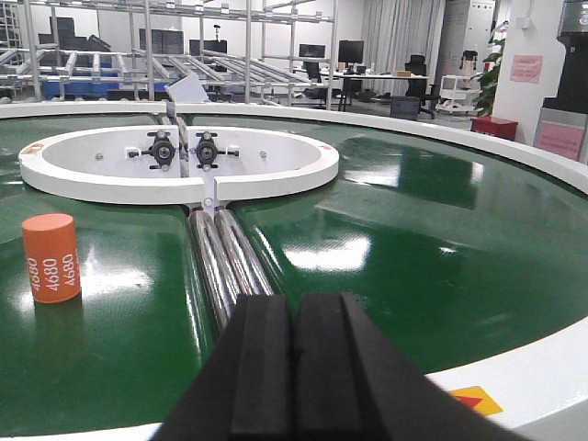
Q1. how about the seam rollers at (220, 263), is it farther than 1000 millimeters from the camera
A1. nope

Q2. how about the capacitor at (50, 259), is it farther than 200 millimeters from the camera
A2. yep

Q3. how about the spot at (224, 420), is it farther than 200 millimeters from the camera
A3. nope

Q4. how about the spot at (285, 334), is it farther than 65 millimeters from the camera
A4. yep

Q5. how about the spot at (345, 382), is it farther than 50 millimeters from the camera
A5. yep

